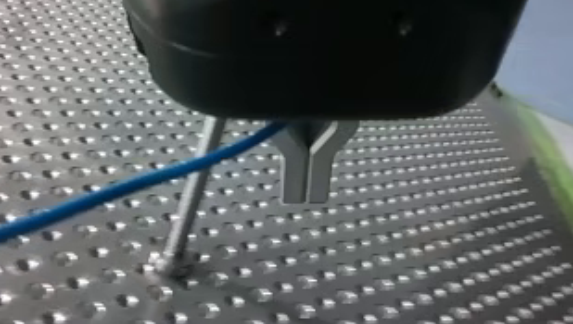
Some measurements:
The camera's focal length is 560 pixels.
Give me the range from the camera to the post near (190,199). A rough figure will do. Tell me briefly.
22cm or so.
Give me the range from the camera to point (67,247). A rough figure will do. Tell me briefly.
23cm or so.
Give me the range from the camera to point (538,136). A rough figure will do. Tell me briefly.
62cm or so.
